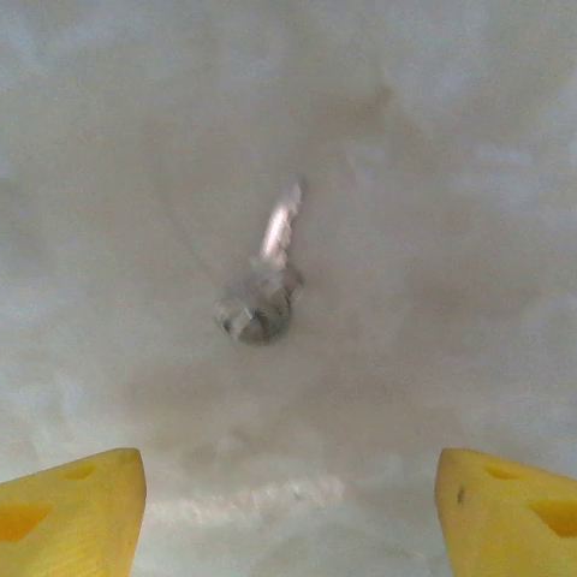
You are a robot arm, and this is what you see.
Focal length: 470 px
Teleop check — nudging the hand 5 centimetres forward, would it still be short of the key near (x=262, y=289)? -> No
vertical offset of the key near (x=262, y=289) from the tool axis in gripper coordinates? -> Up 2.5 centimetres
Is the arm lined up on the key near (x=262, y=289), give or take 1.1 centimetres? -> No
